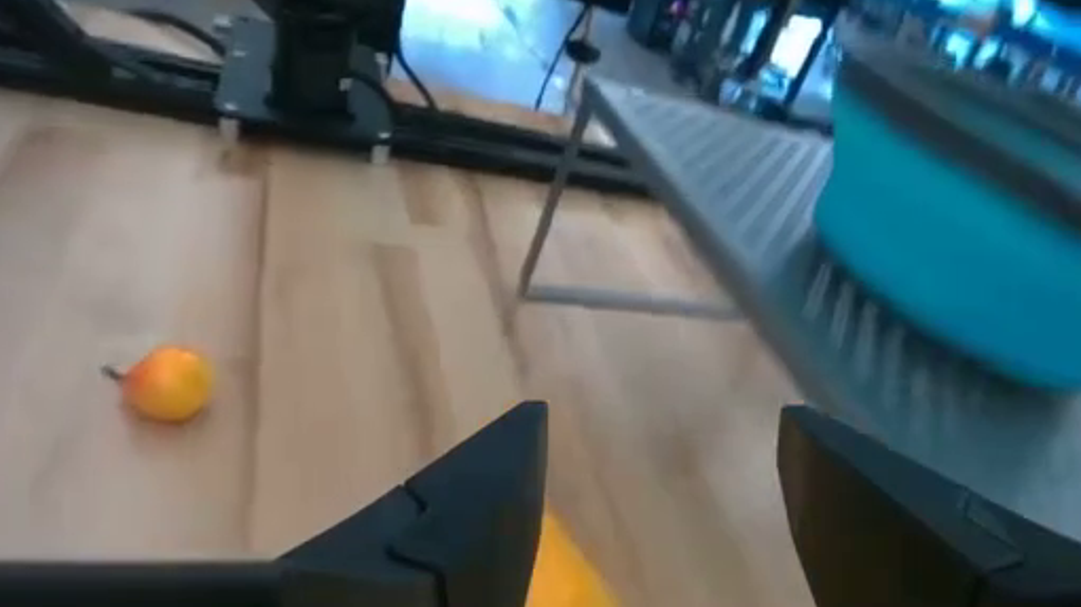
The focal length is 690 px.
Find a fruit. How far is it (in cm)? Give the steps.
Position in the image: (168, 379)
Endpoints: (150, 351), (178, 422)
Size in the image = √((178 - 150)² + (422 - 351)²) = 76 px
Real size ≈ 3.3 cm
Distance = focal length · real size / size in the image = 690 · 3.3 / 76 = 30.0 cm
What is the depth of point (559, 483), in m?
0.352
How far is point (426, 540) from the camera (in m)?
0.063
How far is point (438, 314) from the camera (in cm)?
42.7
